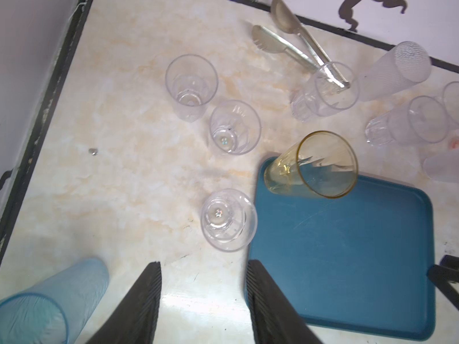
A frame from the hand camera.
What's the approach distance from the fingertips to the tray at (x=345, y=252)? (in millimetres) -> 194
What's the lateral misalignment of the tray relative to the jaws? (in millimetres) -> right 275
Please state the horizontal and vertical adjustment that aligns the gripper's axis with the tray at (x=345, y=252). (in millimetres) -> right 275; down 218
